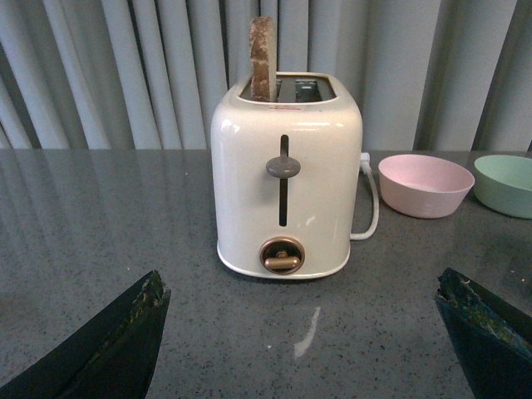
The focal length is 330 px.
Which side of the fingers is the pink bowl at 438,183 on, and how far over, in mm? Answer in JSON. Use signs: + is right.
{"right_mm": 236}
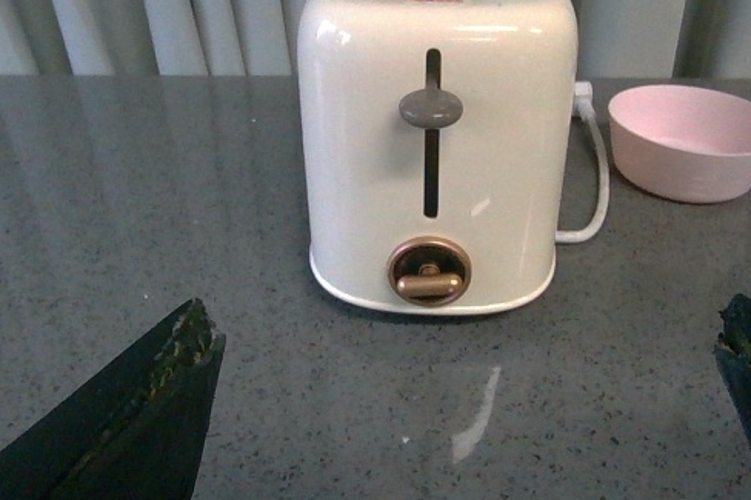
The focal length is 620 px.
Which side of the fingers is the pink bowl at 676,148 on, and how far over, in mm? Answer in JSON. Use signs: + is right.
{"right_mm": 167}
